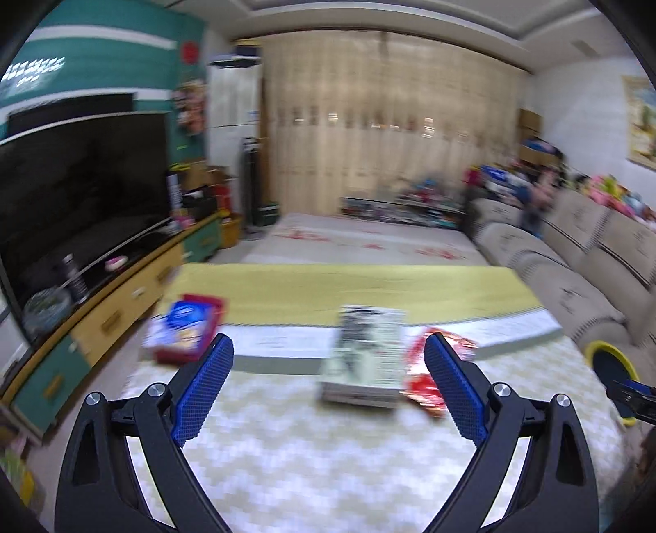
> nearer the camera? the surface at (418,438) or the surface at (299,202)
surface at (418,438)
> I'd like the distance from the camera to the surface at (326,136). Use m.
2.52
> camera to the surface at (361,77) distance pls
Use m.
2.12
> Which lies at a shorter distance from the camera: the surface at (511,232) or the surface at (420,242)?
surface at (511,232)
